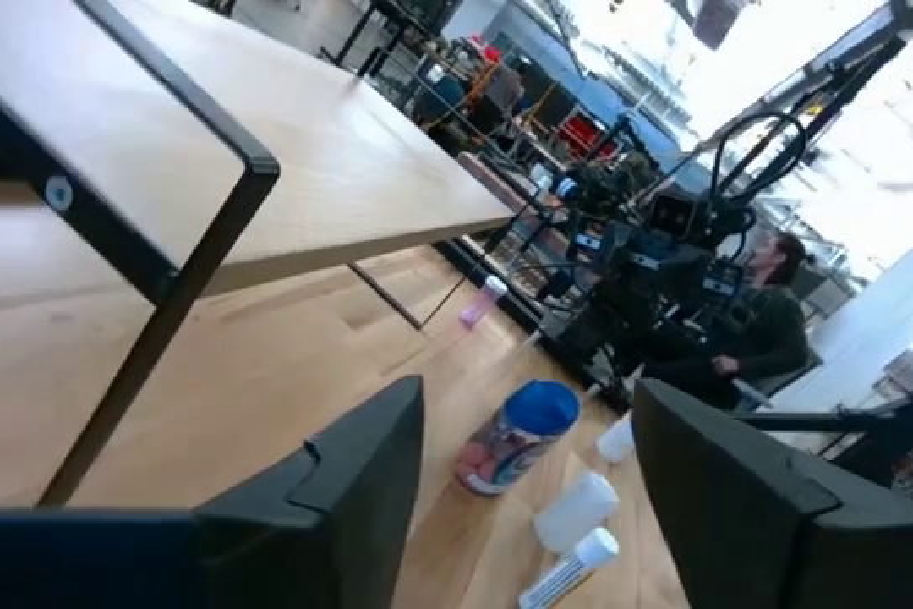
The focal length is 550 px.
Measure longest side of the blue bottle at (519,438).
103 mm

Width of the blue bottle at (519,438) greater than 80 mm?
no

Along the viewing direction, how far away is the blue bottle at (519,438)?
371 mm

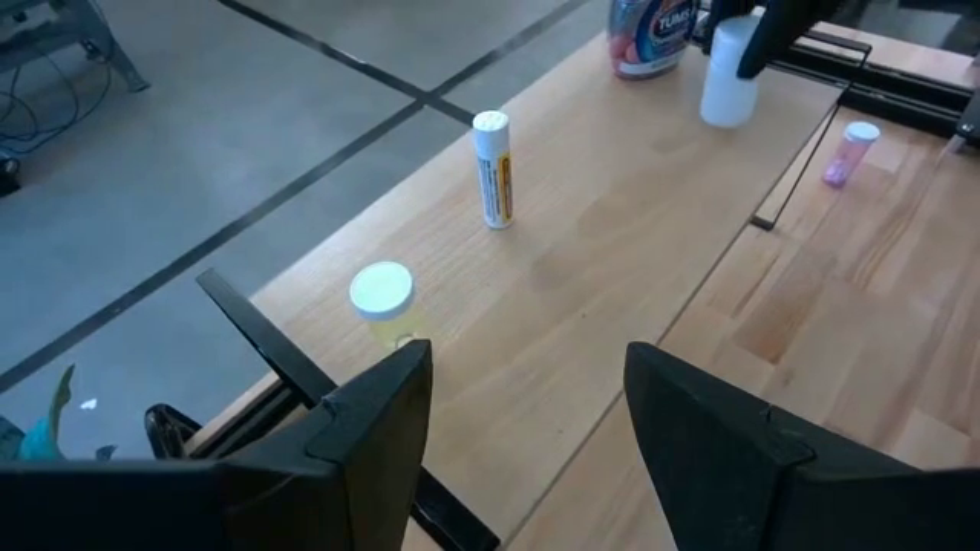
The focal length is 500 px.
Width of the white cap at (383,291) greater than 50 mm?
no

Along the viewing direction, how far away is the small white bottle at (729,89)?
321 mm

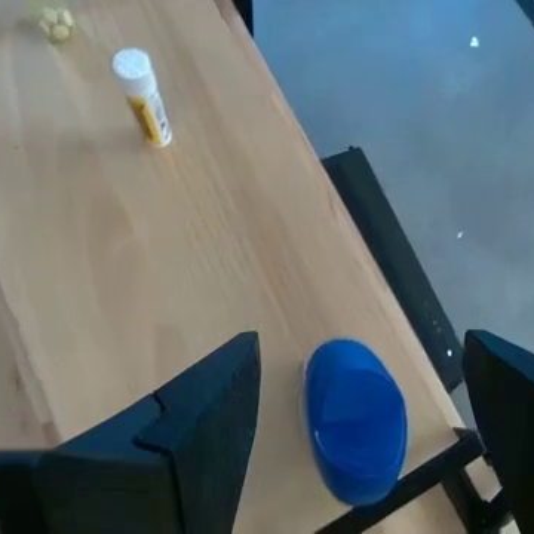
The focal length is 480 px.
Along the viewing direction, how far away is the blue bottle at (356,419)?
189 mm

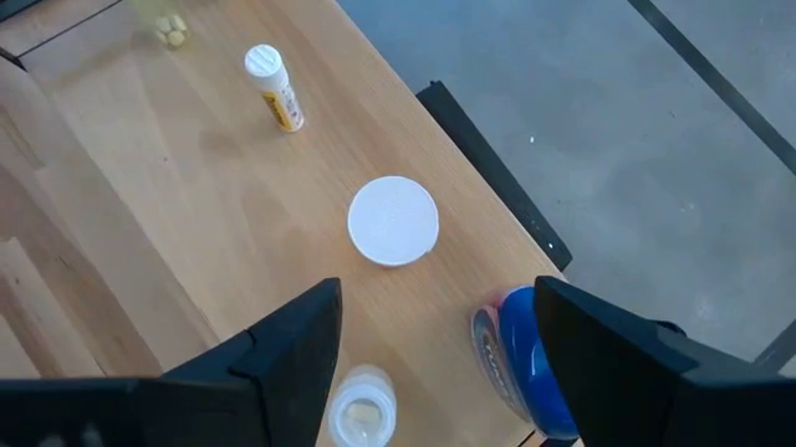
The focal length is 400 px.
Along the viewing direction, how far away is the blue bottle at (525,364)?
171 mm

